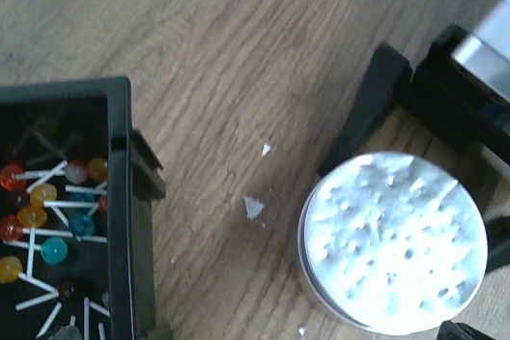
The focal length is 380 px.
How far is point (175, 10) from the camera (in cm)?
27.9
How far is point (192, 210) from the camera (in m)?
0.241
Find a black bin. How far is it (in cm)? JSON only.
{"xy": [36, 127], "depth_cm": 19.3}
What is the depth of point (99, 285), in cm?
22.3
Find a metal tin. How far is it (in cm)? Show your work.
Pixel: (392, 245)
Edge pixels: (306, 201), (478, 287)
Size in the image = √((478 - 306)² + (287 - 201)²) = 192 px
True size ≈ 8.3 cm
Distance = focal length · true size / size in the image = 380 · 8.3 / 192 = 16.4 cm
